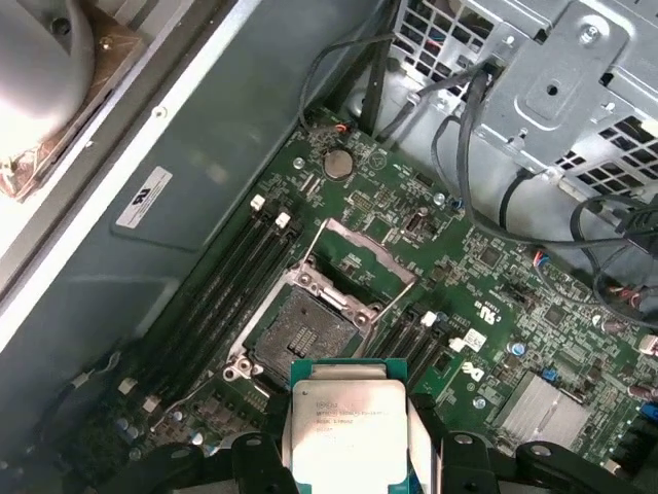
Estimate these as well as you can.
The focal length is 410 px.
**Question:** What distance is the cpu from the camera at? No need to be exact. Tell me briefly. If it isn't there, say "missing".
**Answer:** It's roughly 152 millimeters from the lens.

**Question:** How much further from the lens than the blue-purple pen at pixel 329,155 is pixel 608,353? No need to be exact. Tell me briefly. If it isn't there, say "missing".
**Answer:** missing

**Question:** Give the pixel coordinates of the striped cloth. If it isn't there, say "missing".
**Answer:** missing

